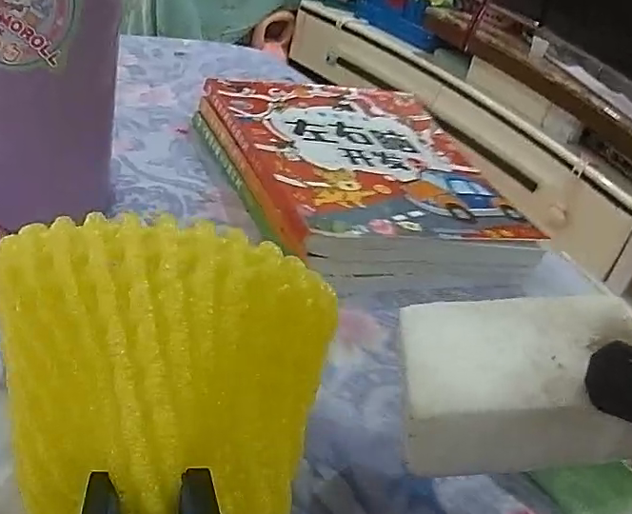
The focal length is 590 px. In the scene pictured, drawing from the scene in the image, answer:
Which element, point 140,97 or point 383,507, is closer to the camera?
point 383,507

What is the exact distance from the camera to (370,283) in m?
0.217

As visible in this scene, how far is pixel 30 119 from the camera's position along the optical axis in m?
0.162

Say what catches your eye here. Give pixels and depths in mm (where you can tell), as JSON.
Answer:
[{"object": "purple tumbler", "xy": [50, 12], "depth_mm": 146}, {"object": "white block", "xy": [493, 384], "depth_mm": 134}, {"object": "yellow foam fruit net", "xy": [160, 355]}]

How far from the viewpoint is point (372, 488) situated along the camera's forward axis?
15.0 cm

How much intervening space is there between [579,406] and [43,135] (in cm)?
16.8

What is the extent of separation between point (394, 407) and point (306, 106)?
168 millimetres

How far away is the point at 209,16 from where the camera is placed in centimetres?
147.9

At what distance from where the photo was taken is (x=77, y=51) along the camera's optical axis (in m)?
0.162

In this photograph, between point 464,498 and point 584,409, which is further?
point 464,498

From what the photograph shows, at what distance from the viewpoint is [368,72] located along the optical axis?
58.25 inches

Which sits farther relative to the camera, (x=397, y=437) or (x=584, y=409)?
(x=397, y=437)

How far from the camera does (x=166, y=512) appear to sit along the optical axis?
3.89 inches

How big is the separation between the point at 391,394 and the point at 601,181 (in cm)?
110.4

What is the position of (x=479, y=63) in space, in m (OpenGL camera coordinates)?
(0.399, 0.449, -1.291)

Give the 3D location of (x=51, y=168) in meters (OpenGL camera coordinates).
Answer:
(-0.084, 0.031, -0.177)

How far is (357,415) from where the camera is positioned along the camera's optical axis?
0.559 feet

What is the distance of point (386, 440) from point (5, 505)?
10.6 cm
